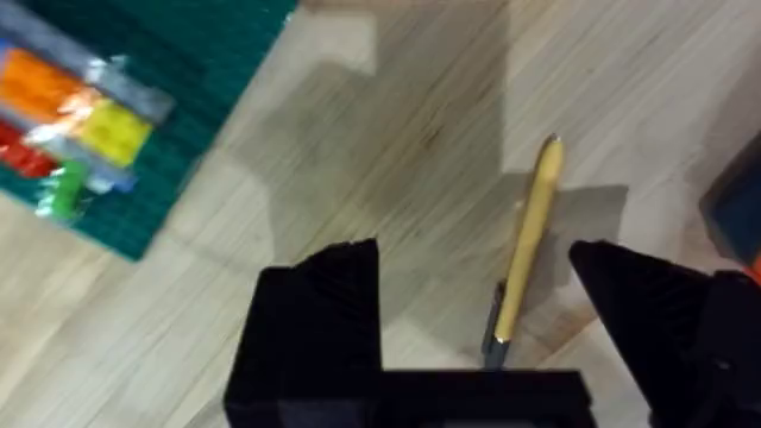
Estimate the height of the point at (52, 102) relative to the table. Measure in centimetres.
7.0
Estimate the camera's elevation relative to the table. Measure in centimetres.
20.4
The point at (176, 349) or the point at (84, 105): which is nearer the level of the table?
point at (176, 349)
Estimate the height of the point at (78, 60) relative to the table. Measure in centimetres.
6.6
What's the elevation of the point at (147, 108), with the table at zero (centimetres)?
6.6
